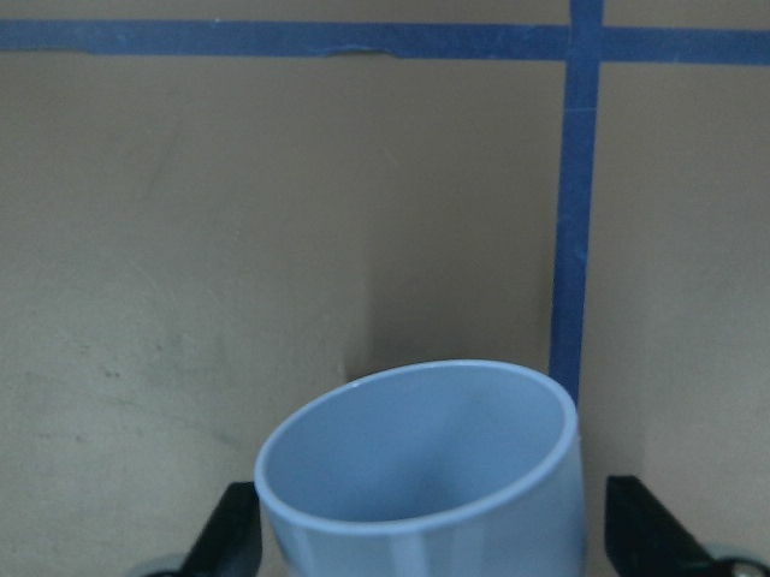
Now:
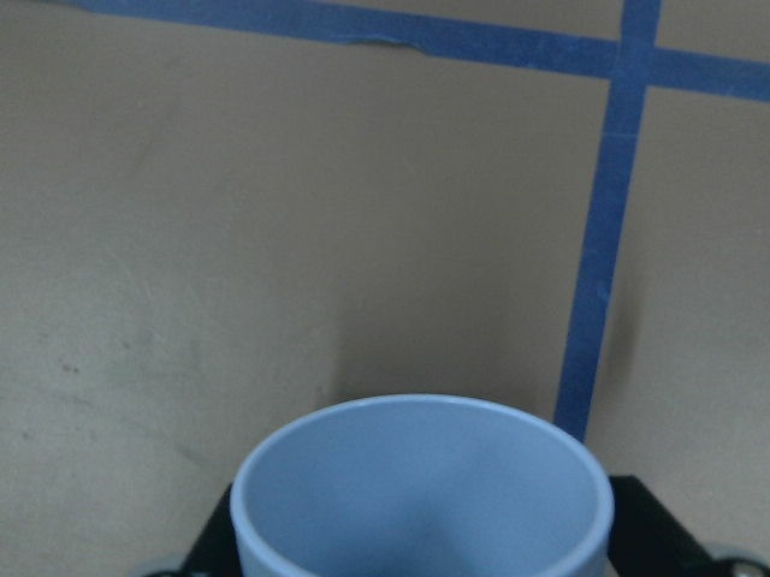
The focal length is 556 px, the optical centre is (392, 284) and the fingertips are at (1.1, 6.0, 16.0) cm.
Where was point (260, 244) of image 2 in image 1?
[267, 244]
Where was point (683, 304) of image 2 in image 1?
[655, 256]
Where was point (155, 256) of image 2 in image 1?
[176, 265]
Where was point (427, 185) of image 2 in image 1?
[410, 175]
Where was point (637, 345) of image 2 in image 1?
[617, 297]
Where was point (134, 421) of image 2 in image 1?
[173, 415]
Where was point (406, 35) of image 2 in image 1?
[377, 42]
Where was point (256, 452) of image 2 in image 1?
[275, 434]
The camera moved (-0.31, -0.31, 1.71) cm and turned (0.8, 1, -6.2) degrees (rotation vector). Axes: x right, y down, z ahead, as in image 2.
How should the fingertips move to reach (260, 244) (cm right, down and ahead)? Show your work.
Same point in image 1: (267, 244)
Lens distortion: small
Without the rotation = (267, 244) rotated by (-0.8, -1, 6.2) degrees = (262, 238)
Parallax in y = 238 − 244 = -6 px, too small to triangulate
Depth ≈ 15.5 cm
Right of the camera = (x − centre x) × depth ÷ focal length = (260 − 392) × 15.5 ÷ 556 = -3.7 cm
Down from the camera = (y − centre y) × depth ÷ focal length = (244 − 284) × 15.5 ÷ 556 = -1.1 cm
From the fingertips = (right, down, depth) − fingertips = (-3.7, -1.1, 15.5) − (1.1, 6.0, 16.0) = (-4.8, -7.1, -0.5) cm
Between the fingers? no
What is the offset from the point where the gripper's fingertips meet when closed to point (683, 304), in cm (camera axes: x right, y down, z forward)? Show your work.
Same point in image 1: (655, 256)
Lens distortion: small
Without the rotation = (655, 256) rotated by (-0.8, -1, 6.2) degrees = (644, 292)
Parallax in x = 644 − 683 = -39 px
Pixels from centre = 644 − 392 = 252 px
Depth = (focal length × move right − pixels from centre × move ahead) ÷ parallax = (556 × (-0.31) − 252 × 1.71) ÷ (-39) = (-172.36 − 430.92) ÷ (-39) = -603.28 ÷ (-39) = 15.5 cm
Right of the camera = (x − centre x) × depth ÷ focal length = (683 − 392) × 15.5 ÷ 556 = 8.1 cm
Down from the camera = (y − centre y) × depth ÷ focal length = (304 − 284) × 15.5 ÷ 556 = 0.6 cm
From the fingertips = (right, down, depth) − fingertips = (8.1, 0.6, 15.5) − (1.1, 6.0, 16.0) = (7.0, -5.4, -0.5) cm
Between the fingers? no
